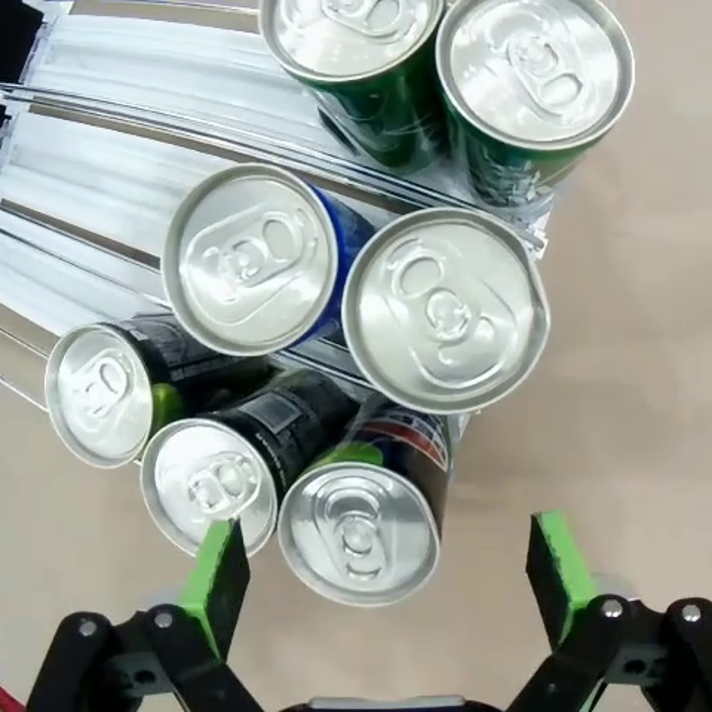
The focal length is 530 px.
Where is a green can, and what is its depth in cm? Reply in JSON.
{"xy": [536, 73], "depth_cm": 11.9}
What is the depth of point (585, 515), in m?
0.276
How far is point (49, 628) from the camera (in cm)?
36.0
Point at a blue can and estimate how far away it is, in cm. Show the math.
Location: (261, 248)
Edge pixels: (226, 352), (292, 174)
Apparent size = sqrt((292 - 226)^2 + (352 - 174)^2) = 190 px
Physical size ≈ 5.1 cm
Depth = focal length * physical size / apparent size = 530 * 5.1 / 190 = 14.2 cm
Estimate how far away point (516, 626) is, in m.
0.293
